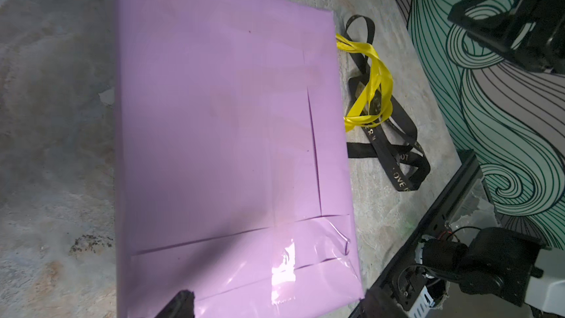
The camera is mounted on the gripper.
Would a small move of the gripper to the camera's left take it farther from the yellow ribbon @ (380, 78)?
Yes.

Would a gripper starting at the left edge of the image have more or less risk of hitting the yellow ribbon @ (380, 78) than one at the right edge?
Less.

